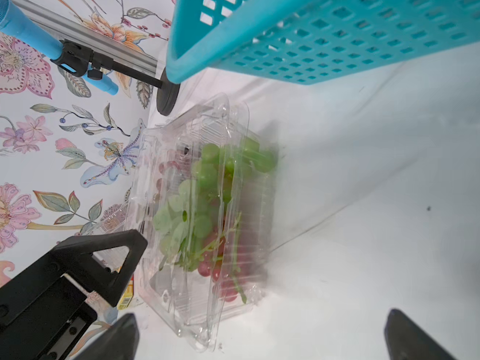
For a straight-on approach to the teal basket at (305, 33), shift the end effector 0.9 inches right and 3.9 inches up.
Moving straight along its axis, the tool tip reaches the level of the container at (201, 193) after 4.5 inches.
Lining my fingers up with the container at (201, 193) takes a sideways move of 1.9 inches left.
